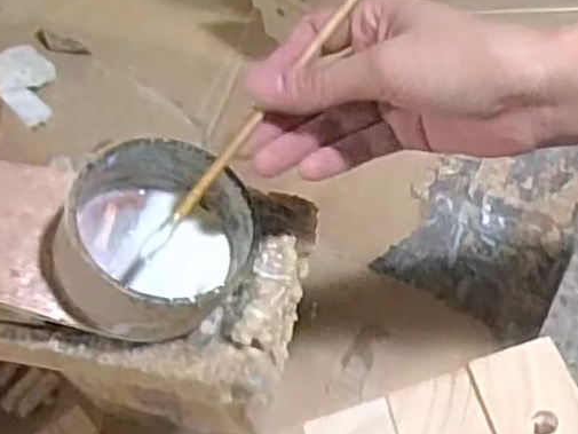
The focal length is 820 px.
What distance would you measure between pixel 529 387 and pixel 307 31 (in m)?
0.194

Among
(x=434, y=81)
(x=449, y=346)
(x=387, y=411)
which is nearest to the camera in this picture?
(x=387, y=411)

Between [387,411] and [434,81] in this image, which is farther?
[434,81]

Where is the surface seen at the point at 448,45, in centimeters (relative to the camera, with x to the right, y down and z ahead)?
(6.3, -6.9, 32.2)

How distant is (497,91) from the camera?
321 millimetres

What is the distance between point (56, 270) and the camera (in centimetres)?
38.4

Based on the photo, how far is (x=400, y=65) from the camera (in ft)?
1.075

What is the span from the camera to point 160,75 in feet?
2.252

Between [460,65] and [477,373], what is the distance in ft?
0.404

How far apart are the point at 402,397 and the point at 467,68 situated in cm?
13.2

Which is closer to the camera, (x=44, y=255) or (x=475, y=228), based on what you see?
(x=44, y=255)

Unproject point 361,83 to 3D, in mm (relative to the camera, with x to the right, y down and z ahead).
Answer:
(30, -55, 336)

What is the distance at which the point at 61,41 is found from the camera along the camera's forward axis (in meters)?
0.700

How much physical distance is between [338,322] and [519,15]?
0.901 ft

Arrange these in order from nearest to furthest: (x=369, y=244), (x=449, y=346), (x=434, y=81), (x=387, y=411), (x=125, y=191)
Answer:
1. (x=387, y=411)
2. (x=434, y=81)
3. (x=125, y=191)
4. (x=449, y=346)
5. (x=369, y=244)

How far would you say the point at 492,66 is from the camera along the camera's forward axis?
0.319 m

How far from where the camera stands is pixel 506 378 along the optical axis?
10.65 inches

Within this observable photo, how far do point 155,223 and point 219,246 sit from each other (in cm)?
3.5

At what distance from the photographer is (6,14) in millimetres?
740

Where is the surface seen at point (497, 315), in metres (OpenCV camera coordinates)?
(0.143, 0.068, 0.551)

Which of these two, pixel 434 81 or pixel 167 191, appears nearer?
pixel 434 81

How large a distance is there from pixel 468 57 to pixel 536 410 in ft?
0.462

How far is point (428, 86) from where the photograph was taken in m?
0.326
